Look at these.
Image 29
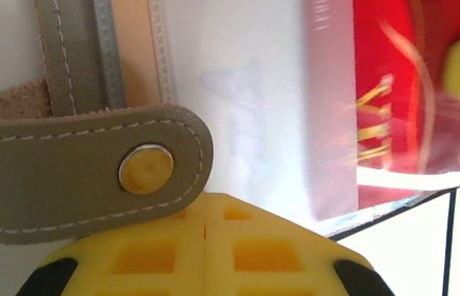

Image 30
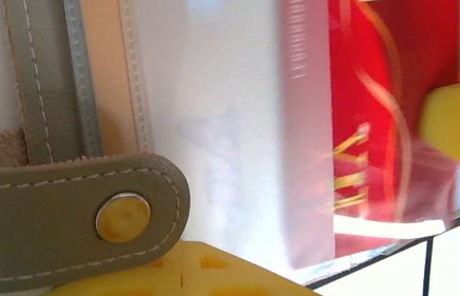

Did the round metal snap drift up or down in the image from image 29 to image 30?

down

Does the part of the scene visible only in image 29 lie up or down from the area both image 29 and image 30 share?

down

